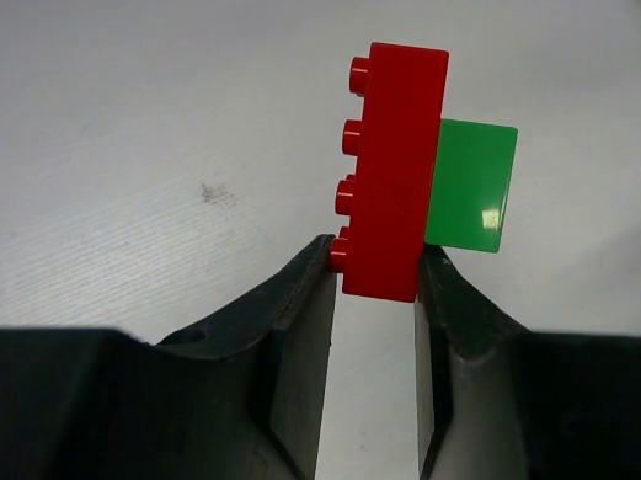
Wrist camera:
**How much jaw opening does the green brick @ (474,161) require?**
I'd put it at 1.8 cm.

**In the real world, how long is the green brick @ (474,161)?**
It measures roughly 3.0 cm.

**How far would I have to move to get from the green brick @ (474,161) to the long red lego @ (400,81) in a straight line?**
Straight line: 2.6 cm.

